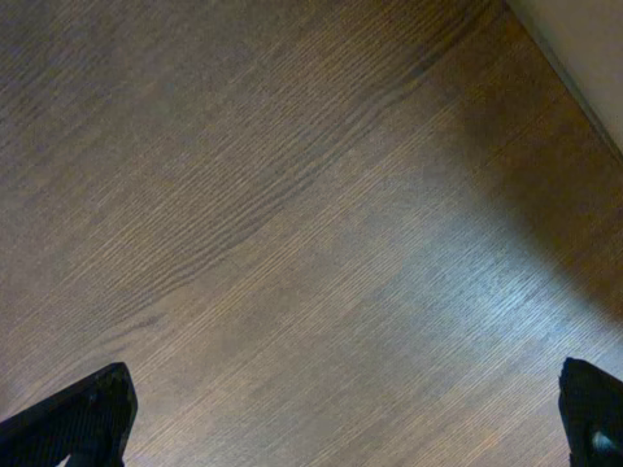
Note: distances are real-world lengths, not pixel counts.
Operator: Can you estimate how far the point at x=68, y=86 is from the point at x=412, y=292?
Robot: 31.3cm
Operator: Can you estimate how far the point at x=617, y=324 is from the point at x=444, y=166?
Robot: 21.6cm
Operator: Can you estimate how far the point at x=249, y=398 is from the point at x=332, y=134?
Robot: 23.2cm
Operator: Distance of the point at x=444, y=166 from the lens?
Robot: 33.7cm
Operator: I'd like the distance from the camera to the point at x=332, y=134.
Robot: 33.2cm
